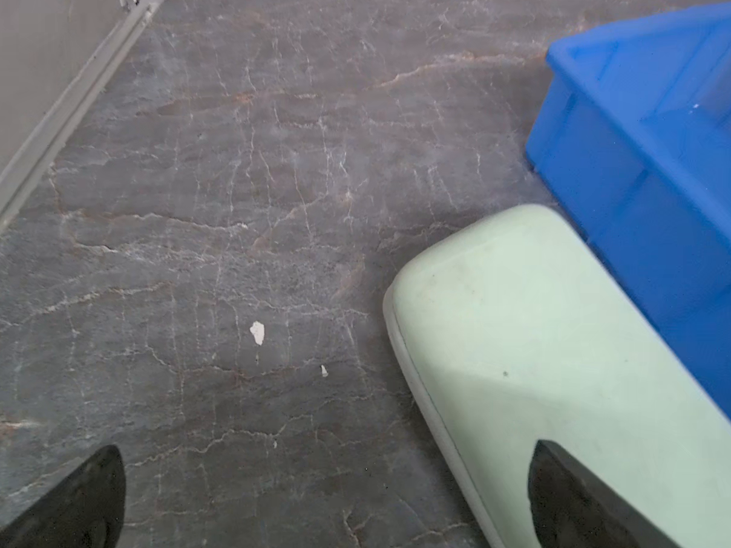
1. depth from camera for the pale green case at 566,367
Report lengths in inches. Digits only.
5.4
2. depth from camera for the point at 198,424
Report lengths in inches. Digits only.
6.4
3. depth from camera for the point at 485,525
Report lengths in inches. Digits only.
5.5
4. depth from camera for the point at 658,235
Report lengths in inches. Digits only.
6.8
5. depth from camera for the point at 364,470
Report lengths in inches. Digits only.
6.3
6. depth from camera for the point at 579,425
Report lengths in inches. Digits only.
5.1
